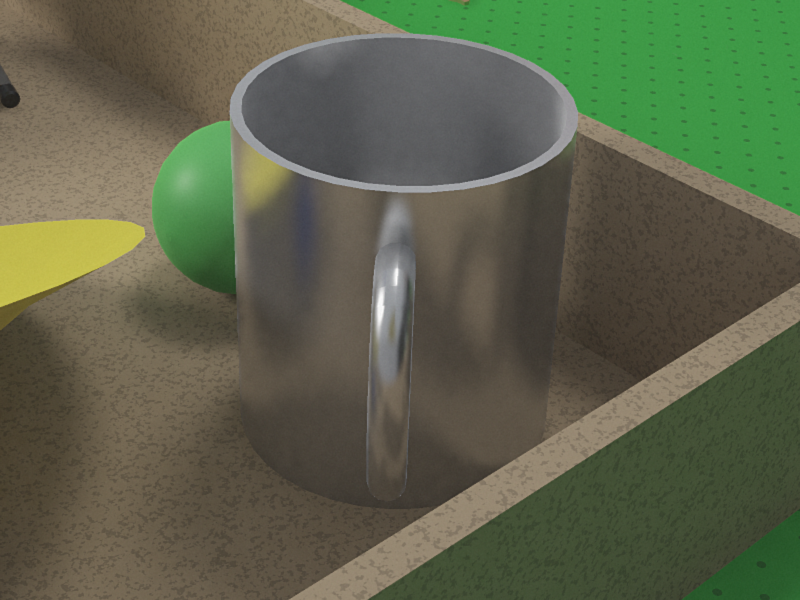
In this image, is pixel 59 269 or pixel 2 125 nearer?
pixel 59 269

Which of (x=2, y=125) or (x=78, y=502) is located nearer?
(x=78, y=502)

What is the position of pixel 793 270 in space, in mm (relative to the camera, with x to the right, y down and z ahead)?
(106, -8, 407)

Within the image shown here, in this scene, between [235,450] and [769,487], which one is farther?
[235,450]

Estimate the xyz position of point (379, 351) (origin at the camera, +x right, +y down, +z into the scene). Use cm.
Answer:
(-0.5, 1.2, 34.7)

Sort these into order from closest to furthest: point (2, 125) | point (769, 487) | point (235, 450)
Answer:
point (769, 487), point (235, 450), point (2, 125)

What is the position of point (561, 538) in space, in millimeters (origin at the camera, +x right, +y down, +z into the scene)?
(35, 52, 331)

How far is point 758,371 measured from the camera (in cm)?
36.5

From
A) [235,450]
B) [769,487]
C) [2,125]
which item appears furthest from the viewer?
[2,125]

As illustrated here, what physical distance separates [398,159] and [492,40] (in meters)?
0.24

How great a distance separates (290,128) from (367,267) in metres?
0.08

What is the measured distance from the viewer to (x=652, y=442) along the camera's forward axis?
0.34 metres

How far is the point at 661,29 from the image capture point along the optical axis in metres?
0.70

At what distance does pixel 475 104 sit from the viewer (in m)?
0.44

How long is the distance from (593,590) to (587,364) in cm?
12.9

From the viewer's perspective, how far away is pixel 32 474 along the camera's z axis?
16.62 inches

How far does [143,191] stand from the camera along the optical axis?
0.55 metres

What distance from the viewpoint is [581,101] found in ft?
2.07

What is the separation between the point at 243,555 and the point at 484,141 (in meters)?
0.14

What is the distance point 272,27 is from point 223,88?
4.7 cm

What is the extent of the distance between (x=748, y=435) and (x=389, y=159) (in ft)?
0.46

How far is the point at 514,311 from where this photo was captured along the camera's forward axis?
39.1cm

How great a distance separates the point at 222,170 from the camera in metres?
0.47
